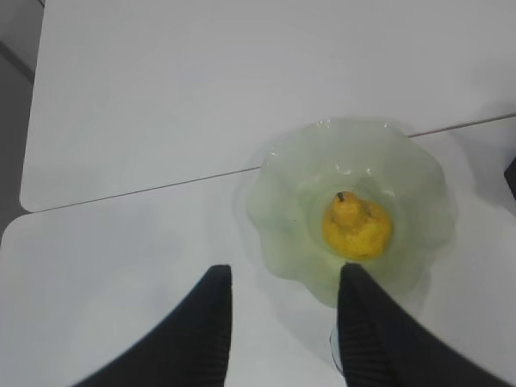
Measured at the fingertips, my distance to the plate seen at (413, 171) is 40 centimeters.
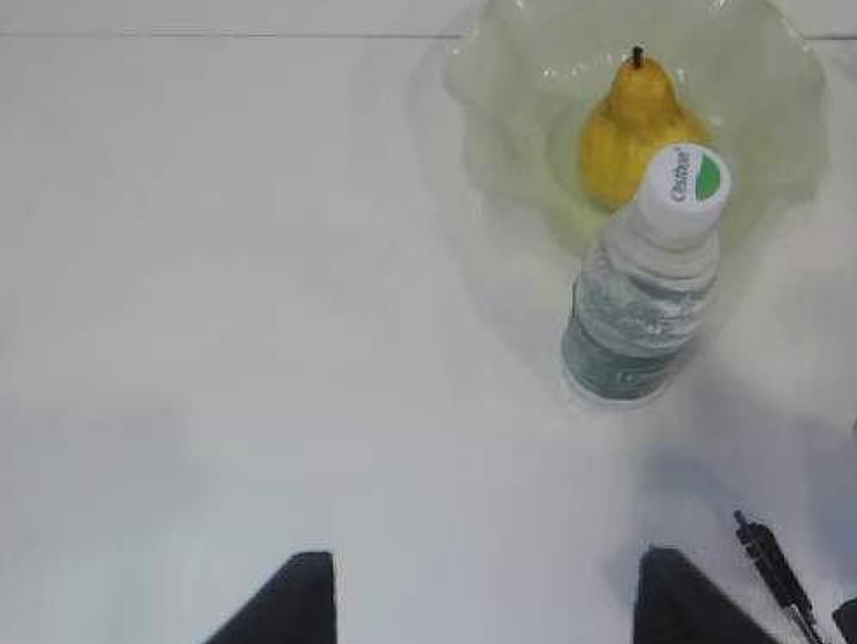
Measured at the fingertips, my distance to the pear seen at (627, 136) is 39 centimeters.
